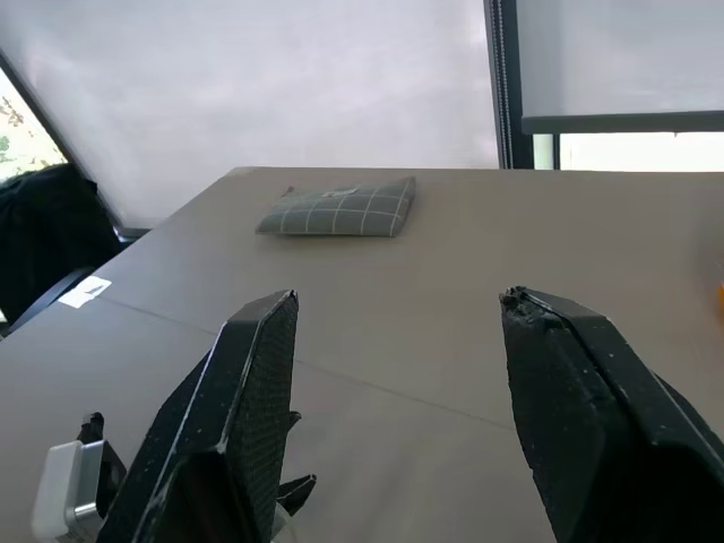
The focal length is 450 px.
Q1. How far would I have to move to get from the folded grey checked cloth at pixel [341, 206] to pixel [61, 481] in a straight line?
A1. 0.44 meters

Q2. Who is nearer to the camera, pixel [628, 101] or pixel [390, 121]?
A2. pixel [628, 101]

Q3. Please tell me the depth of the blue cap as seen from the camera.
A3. I don't see the blue cap anywhere in the frame.

